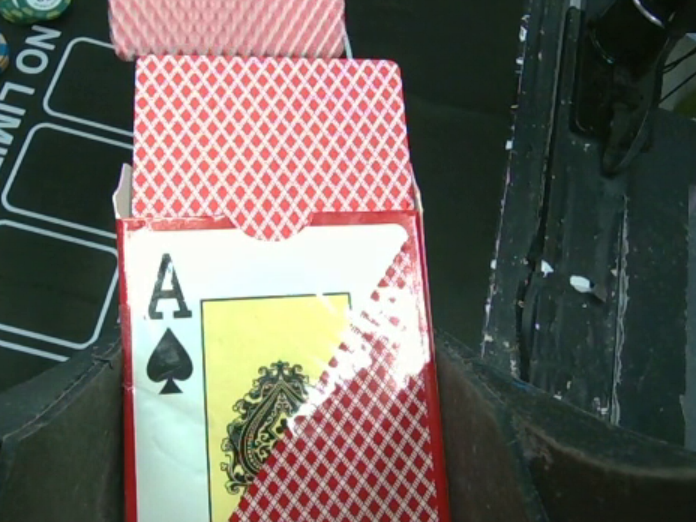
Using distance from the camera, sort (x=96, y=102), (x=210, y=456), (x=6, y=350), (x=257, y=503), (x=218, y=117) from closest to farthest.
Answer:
(x=210, y=456) < (x=257, y=503) < (x=218, y=117) < (x=6, y=350) < (x=96, y=102)

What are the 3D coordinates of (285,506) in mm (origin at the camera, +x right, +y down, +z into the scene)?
(-12, 47, 110)

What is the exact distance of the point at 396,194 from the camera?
0.133m

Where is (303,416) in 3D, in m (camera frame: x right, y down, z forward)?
(-0.009, 0.030, 0.114)

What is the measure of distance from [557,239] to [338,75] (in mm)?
372

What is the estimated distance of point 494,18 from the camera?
52.7cm

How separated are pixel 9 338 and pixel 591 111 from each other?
481mm

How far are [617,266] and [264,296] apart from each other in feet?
1.379

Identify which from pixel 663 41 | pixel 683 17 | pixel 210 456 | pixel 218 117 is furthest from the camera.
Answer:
pixel 663 41

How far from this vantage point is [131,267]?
0.115m

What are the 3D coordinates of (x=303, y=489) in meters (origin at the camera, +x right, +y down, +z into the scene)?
(-0.009, 0.044, 0.111)

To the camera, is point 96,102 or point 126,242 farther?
point 96,102

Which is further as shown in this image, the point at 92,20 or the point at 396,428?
the point at 92,20

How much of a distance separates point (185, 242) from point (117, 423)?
3.8 cm

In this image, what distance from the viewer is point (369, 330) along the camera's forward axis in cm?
12.2

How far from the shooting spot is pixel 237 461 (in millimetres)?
77

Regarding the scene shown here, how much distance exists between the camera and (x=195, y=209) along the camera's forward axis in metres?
0.123

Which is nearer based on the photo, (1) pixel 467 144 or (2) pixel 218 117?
(2) pixel 218 117

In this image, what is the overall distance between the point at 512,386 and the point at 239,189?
6.7cm

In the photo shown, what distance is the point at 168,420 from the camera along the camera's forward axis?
0.271ft

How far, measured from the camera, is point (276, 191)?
128 millimetres

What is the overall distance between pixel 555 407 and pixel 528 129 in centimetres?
44.2

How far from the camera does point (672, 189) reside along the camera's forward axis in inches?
20.04
